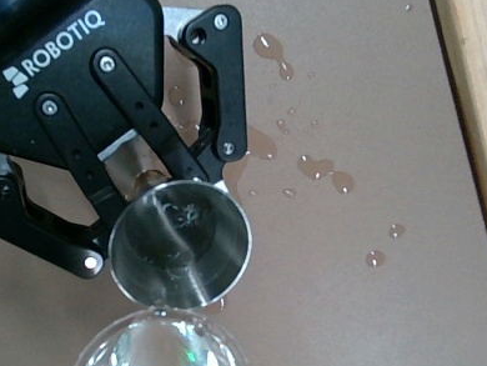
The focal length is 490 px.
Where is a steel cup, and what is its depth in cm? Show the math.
Pixel: (179, 249)
Endpoints: (109, 244), (251, 244)
Apparent size = 251 - 109 = 142 px
Real size ≈ 4.4 cm
Depth = focal length * real size / apparent size = 490 * 4.4 / 142 = 15.2 cm
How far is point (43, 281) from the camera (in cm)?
29.8
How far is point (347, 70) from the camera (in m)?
0.270
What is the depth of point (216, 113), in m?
0.162
